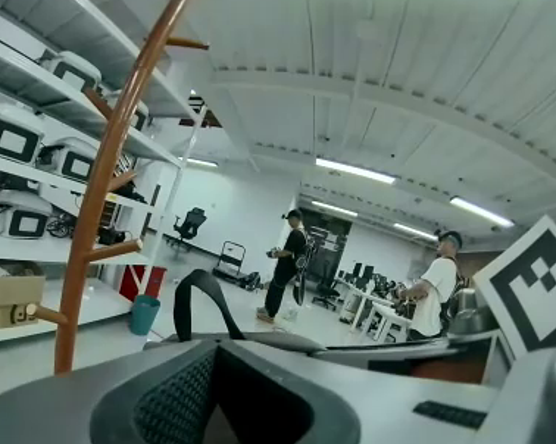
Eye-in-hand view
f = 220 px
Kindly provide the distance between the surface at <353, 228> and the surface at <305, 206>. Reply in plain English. Just about 4.3 ft.
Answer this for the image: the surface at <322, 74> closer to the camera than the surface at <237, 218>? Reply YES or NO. YES
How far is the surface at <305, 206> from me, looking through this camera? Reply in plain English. Depth: 18.5 ft.
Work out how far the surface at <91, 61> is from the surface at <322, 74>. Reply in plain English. My estimate is 7.0 ft.
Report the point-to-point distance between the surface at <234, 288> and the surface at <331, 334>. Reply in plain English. Looks like 6.1 ft.
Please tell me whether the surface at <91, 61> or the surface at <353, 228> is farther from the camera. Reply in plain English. The surface at <353, 228> is more distant.
